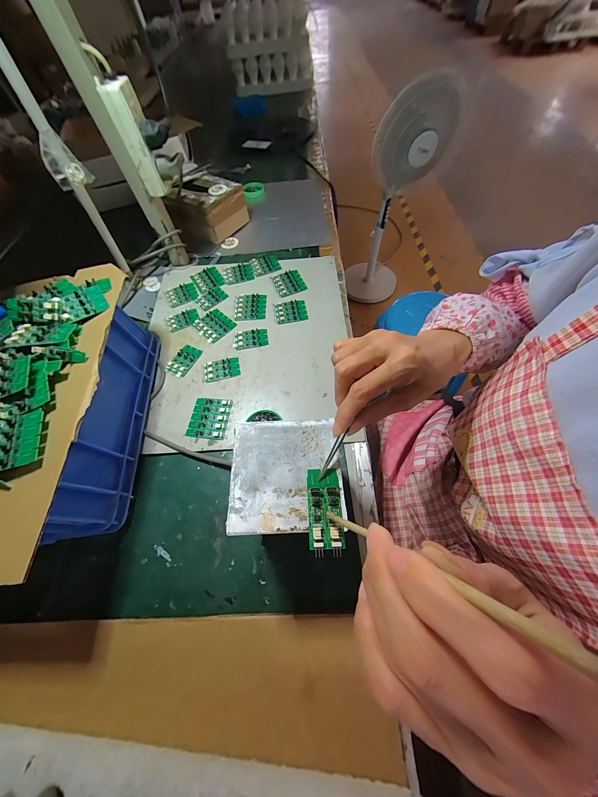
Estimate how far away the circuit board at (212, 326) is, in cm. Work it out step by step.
Endpoints: (200, 334), (226, 315)
True span ≈ 6.4 cm
Span in the image = √((226 - 200)² + (334 - 315)²) = 32 px
Focal length ≈ 260 px
Distance = focal length · true span / span in the image = 260 · 6.4 / 32 = 52.0 cm
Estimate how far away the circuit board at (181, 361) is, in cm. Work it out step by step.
Endpoints: (194, 347), (173, 374)
True span ≈ 6.5 cm
Span in the image = √((194 - 173)² + (374 - 347)²) = 34 px
Distance = focal length · true span / span in the image = 260 · 6.5 / 34 = 49.7 cm
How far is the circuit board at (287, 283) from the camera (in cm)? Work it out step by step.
Endpoints: (275, 288), (302, 278)
True span ≈ 6.4 cm
Span in the image = √((302 - 275)² + (288 - 278)²) = 29 px
Distance = focal length · true span / span in the image = 260 · 6.4 / 29 = 57.4 cm
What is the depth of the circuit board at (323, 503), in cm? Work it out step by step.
Endpoints: (318, 469), (321, 556)
True span ≈ 7.3 cm
Span in the image = √((321 - 318)² + (556 - 469)²) = 87 px
Distance = focal length · true span / span in the image = 260 · 7.3 / 87 = 21.8 cm
